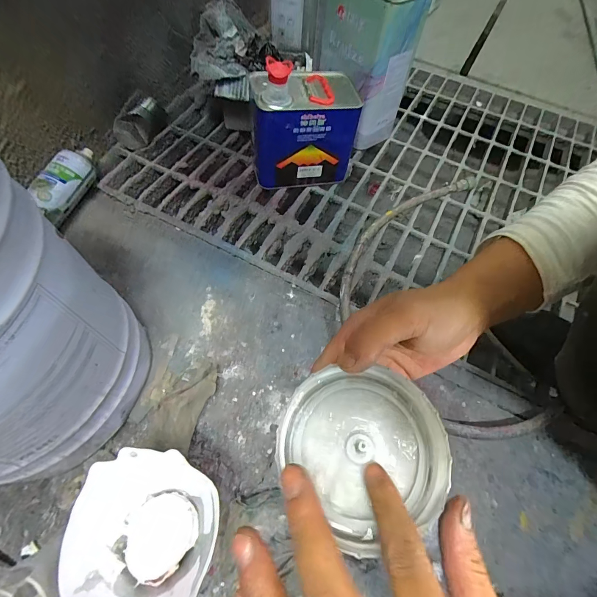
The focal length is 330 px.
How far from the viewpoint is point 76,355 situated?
334mm

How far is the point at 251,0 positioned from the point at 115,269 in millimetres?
849

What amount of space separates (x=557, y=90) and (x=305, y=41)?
3.095 feet

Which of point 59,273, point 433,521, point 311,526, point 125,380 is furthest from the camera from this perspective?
point 125,380

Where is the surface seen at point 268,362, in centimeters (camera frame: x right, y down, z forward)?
(-4.3, 9.5, 50.5)

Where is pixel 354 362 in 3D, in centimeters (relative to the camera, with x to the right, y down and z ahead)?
(3.5, 4.0, 20.6)

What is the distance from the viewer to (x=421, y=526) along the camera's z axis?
17.7cm

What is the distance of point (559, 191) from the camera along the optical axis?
269 millimetres

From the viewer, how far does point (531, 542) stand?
1.316ft

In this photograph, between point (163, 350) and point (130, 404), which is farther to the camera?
point (163, 350)

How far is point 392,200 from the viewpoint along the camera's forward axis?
977 millimetres

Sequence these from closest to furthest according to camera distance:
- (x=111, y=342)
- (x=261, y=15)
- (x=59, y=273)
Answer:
1. (x=59, y=273)
2. (x=111, y=342)
3. (x=261, y=15)

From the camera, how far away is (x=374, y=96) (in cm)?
60.8

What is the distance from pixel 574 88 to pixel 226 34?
1.149 metres

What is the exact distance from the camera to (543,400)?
47.4 centimetres

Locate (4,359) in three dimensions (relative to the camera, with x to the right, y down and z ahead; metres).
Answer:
(-0.222, 0.046, 0.267)

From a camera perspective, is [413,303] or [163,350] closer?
[413,303]

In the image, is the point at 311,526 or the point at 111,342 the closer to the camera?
the point at 311,526

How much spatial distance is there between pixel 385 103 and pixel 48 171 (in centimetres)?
61.7

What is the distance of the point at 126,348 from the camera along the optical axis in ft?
1.396

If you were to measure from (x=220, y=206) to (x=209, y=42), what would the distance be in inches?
11.69

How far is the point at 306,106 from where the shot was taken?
515 mm

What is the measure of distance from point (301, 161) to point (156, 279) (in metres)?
0.323
